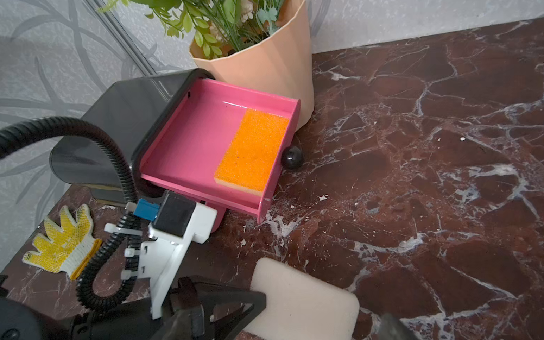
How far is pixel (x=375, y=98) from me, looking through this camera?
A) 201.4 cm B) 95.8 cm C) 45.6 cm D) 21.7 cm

C)

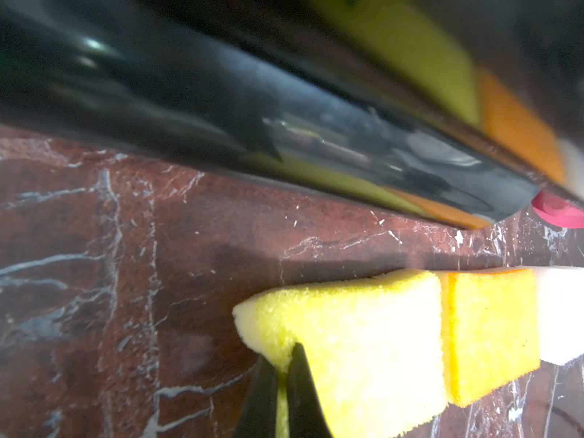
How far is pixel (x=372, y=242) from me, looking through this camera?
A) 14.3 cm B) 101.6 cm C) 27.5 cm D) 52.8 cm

A)

